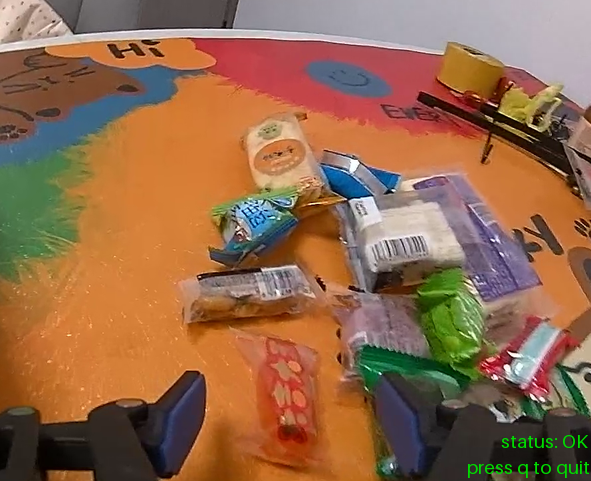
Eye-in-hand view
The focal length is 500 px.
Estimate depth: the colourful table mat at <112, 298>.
0.225 m
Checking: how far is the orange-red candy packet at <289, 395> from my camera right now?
0.180 m
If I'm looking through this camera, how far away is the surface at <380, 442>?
0.196 m
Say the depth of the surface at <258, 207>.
0.253 m
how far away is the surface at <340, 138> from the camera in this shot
0.403 m
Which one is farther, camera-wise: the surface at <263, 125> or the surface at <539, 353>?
the surface at <263, 125>
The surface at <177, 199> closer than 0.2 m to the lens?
nope
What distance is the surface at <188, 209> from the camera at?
0.287 m
